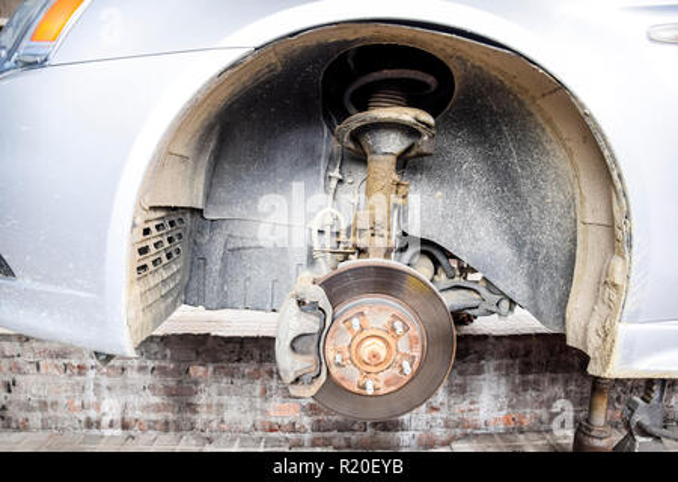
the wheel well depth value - 74 centimetres
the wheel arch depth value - 70 centimetres
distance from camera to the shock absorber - 79 centimetres
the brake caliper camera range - 71 centimetres
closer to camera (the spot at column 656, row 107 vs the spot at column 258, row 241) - the spot at column 656, row 107
